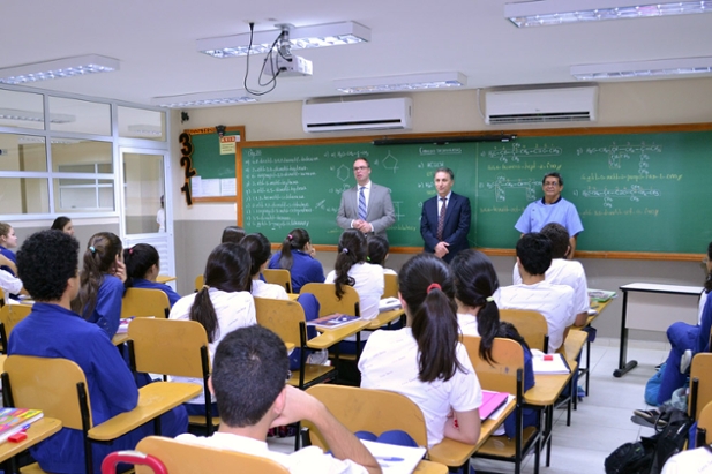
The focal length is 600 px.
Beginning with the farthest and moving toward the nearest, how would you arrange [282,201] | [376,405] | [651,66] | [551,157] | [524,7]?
[282,201] → [551,157] → [651,66] → [524,7] → [376,405]

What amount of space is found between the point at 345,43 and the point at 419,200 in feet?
9.42

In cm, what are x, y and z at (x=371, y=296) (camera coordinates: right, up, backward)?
(10, -41, -404)

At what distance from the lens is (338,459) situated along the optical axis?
147cm

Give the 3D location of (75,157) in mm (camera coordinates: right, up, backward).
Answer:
(-3192, 906, -6797)

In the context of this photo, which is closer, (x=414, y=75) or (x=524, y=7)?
(x=524, y=7)

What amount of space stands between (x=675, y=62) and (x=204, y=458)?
16.5 ft

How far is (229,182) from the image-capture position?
25.5 feet

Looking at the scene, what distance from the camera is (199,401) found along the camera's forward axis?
282 centimetres

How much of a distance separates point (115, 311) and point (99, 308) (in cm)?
8

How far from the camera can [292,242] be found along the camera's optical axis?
4.73 meters

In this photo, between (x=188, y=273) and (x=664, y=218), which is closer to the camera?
(x=664, y=218)

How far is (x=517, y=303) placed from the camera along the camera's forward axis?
3.29m

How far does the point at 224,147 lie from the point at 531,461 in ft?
18.8

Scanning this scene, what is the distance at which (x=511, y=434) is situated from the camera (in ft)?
8.32

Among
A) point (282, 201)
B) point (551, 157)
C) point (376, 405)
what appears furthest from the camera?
point (282, 201)

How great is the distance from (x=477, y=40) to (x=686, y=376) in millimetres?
2588

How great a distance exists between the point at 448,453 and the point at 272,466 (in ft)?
2.79

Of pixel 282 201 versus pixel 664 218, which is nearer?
pixel 664 218

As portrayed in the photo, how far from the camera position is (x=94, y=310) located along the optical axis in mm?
3254

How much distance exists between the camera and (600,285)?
5969 millimetres

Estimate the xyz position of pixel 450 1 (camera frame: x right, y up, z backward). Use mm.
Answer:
(535, 1332, -3379)

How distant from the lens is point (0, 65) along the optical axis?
16.7 feet
